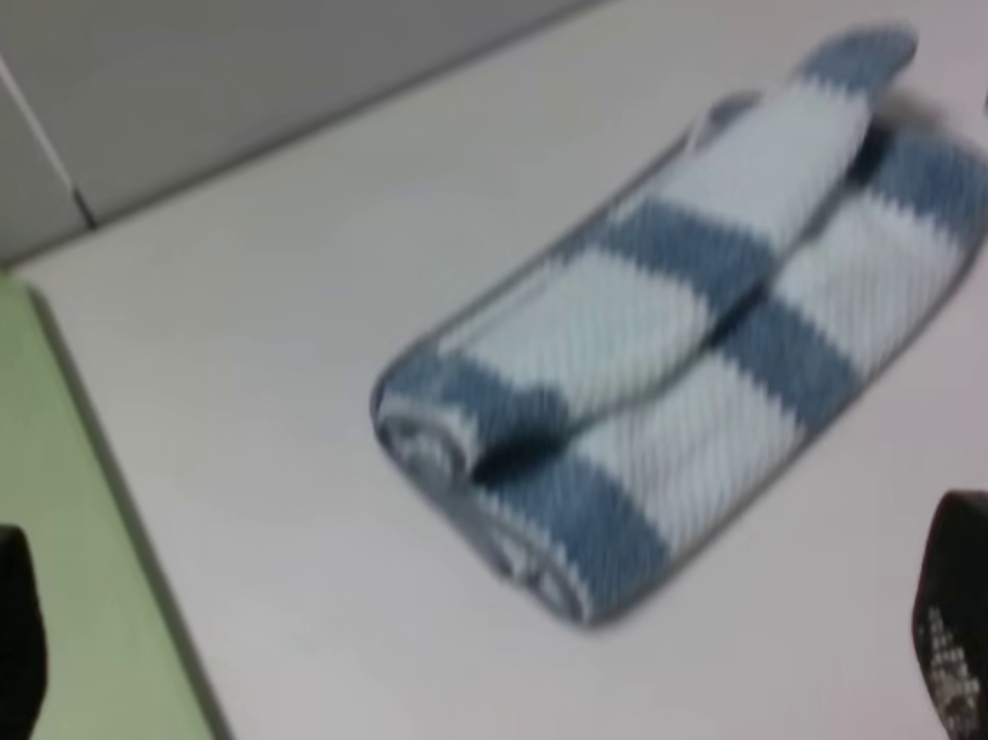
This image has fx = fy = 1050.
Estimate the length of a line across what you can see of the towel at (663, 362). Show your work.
Physical size: about 32.0 cm
Edge pixels: (456, 525), (946, 141)
Apparent size = sqrt((946 - 456)^2 + (525 - 141)^2) = 623 px
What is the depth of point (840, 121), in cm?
52.9
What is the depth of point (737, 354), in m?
0.488
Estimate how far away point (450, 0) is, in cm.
63.3
